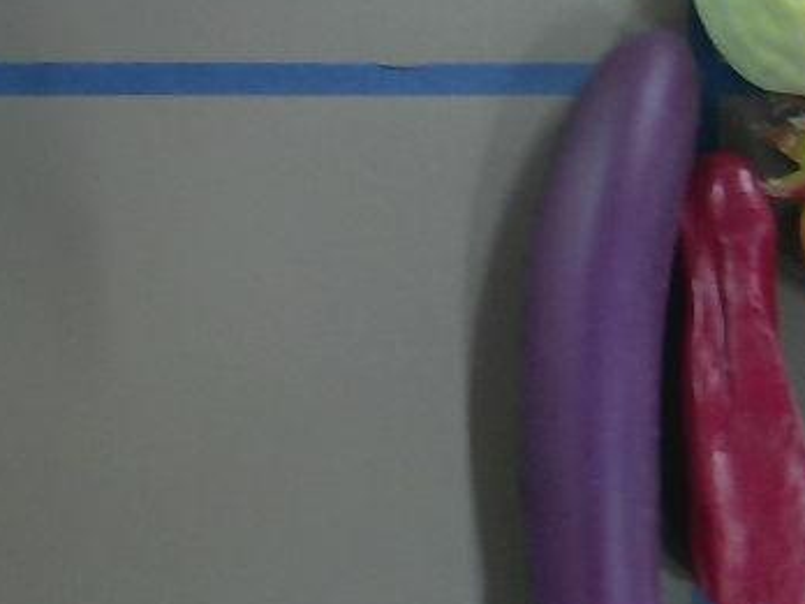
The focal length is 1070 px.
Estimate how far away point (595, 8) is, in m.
0.335
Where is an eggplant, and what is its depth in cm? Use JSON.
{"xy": [604, 230], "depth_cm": 30.6}
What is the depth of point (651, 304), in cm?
30.8
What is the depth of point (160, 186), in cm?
32.2
